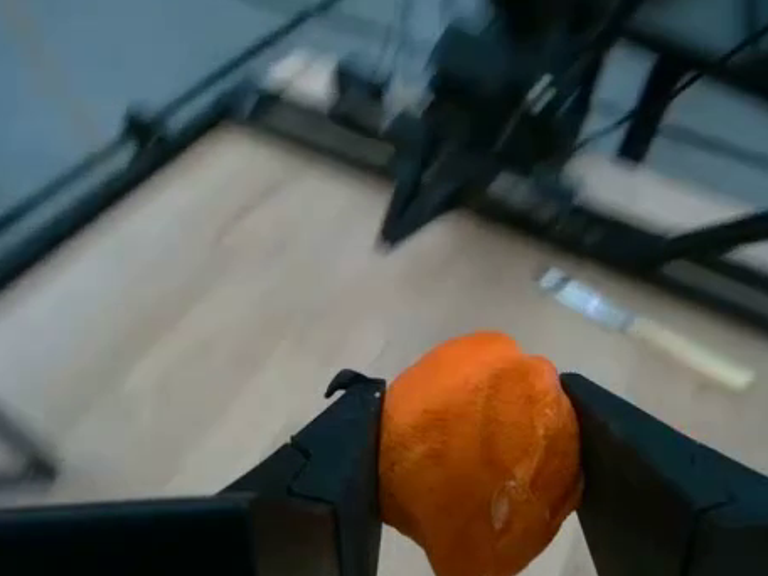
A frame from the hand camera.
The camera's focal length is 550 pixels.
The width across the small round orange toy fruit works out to 35 millimetres.
